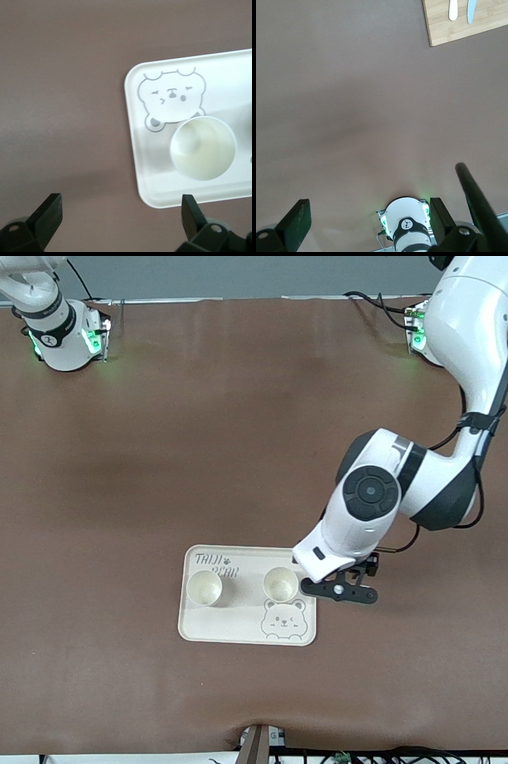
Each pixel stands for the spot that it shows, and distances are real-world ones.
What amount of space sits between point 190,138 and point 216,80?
0.097m

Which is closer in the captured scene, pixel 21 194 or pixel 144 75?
pixel 144 75

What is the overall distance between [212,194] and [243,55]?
218 millimetres

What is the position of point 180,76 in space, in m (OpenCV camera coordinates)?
(0.082, -0.075, 0.304)

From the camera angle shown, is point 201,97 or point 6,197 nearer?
point 201,97

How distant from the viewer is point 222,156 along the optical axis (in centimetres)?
26.8

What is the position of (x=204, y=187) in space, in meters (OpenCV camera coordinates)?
(0.124, 0.097, 0.313)

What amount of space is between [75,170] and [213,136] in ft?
0.727

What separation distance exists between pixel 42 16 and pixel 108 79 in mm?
137

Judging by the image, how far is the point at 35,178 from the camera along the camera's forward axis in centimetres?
32.9

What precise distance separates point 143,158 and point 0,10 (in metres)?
0.310

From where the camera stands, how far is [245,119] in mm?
304

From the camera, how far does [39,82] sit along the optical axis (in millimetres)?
318

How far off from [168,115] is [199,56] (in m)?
0.097

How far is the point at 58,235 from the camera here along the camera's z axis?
33.3 cm

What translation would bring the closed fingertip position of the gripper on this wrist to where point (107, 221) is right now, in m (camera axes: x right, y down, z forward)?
(-0.026, 0.090, 0.163)

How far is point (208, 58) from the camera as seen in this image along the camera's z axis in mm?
299

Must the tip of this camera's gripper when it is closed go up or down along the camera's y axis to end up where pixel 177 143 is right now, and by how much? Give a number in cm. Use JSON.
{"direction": "up", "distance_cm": 3.7}

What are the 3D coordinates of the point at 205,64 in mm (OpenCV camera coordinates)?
(120, -93, 301)

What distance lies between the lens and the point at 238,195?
12.12 inches

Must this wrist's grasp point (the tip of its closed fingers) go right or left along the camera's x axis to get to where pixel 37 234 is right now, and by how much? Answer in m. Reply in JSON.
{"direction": "left", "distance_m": 0.047}

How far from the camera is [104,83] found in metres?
0.313

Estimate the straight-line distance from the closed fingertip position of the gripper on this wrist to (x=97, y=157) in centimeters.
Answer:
16.3

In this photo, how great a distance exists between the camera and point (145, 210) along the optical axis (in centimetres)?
32.3
